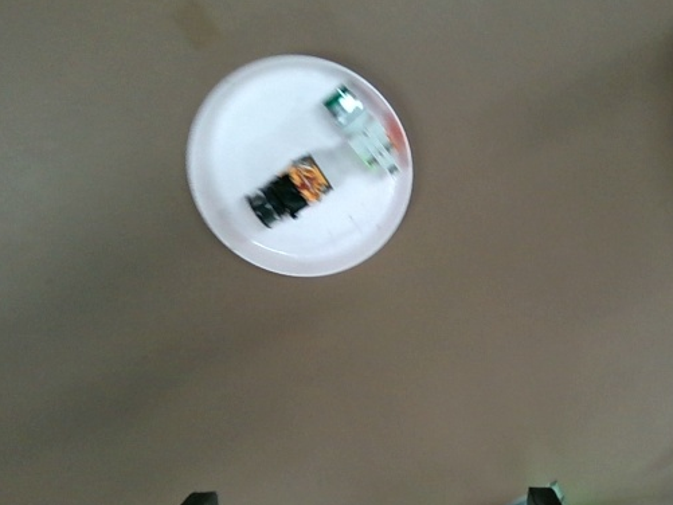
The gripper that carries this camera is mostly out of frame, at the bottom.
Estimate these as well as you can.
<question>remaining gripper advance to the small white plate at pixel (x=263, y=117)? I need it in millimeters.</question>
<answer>282 mm</answer>
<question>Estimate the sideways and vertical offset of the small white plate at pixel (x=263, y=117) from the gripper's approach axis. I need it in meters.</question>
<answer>0.111 m left, 0.192 m up</answer>
